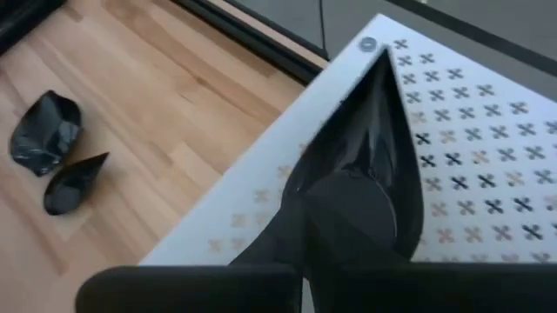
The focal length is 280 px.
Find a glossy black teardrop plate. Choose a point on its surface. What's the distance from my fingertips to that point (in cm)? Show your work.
Where the fingertips would meet: pixel (303, 206), depth ≈ 10.9 cm
Glossy black teardrop plate: pixel (70, 185), depth ≈ 30.3 cm
Forward = object depth − fingertip depth = 30.3 − 10.9 = 19.4 cm
Right of the fingertips ≈ -23.2 cm
Down from the fingertips ≈ 1.1 cm
Straight-line distance = √(forward² + right² + down²) = √(19.4² + (-23.2)² + 1.1²) = 30.3 cm
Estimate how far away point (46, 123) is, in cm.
32.9
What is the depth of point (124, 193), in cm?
30.5
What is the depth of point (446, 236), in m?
0.120
